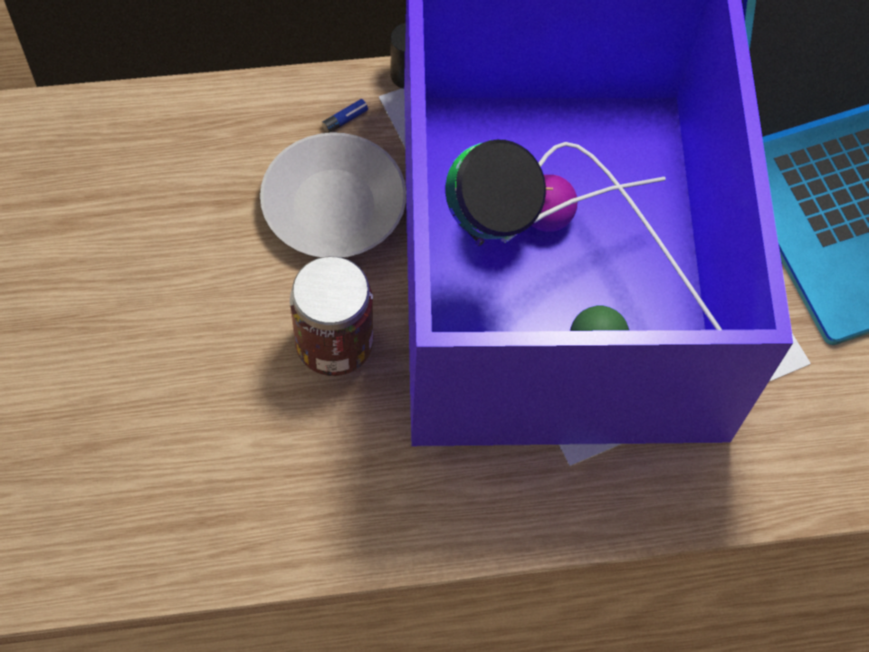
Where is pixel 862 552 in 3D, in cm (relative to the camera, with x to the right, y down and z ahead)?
(68.2, 36.1, 220.4)

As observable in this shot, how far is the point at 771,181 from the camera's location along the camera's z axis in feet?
4.64

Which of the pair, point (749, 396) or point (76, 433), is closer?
point (749, 396)

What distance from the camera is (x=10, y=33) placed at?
8.488 ft

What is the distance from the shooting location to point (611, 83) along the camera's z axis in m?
1.44

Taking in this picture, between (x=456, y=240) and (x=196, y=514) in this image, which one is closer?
(x=196, y=514)

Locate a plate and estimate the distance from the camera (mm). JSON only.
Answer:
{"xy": [333, 195], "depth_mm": 1399}

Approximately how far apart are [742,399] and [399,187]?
0.41 meters

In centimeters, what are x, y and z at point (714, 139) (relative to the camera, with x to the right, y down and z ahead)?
(26.4, -17.5, 130.2)

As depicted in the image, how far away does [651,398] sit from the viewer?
3.928 ft

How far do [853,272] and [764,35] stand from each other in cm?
25.0

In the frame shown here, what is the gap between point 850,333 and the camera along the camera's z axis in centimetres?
134.2

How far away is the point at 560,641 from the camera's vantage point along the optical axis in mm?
2126

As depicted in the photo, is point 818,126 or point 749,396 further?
point 818,126

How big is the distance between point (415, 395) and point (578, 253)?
0.947ft

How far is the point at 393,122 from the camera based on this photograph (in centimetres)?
144.2

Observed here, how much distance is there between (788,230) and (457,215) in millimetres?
385

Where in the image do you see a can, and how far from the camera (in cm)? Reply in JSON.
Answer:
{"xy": [495, 189], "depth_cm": 119.5}

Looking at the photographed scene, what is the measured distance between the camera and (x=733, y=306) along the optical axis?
4.060 feet
